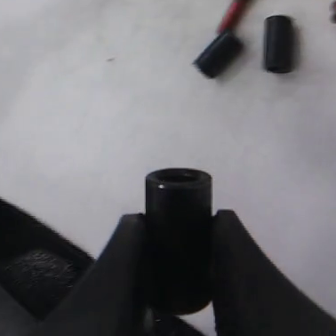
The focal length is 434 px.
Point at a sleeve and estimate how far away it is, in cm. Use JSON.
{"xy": [179, 194], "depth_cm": 10.3}
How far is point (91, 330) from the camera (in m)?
0.067
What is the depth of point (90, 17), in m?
0.392
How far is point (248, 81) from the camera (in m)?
0.290
